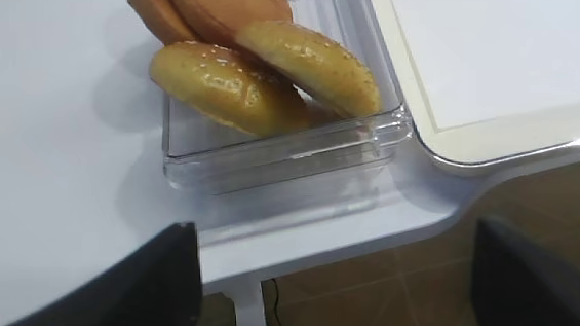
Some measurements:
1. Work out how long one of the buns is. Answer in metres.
0.082
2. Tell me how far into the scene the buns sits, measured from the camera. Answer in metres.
0.252
